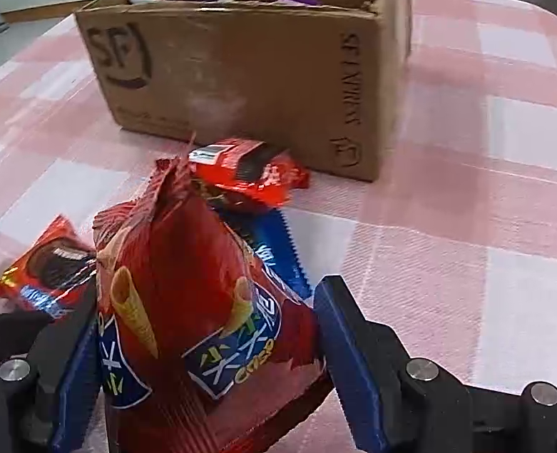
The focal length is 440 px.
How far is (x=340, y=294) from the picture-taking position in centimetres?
10.6

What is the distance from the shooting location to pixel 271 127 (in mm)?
270

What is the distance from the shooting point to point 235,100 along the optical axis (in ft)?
0.869

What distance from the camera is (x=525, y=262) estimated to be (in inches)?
8.85

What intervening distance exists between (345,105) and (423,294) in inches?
4.37

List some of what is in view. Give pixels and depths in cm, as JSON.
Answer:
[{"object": "red crisp bag", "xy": [196, 327], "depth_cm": 8.8}]

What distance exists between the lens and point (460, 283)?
0.222 meters

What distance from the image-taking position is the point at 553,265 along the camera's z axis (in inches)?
8.69

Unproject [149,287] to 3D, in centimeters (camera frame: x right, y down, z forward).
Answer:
(-2.6, 1.3, 8.5)

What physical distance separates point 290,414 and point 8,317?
115 mm

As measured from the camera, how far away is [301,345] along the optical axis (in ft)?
0.338

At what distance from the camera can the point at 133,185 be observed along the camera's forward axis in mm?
285

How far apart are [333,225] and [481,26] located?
0.348 m

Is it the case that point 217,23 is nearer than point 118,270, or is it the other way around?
point 118,270

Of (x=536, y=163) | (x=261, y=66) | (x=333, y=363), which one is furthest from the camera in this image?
(x=536, y=163)

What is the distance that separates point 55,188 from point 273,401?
0.854 ft

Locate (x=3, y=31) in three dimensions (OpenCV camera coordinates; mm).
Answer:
(-1849, -1307, 2335)

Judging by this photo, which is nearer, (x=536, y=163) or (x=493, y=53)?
(x=536, y=163)
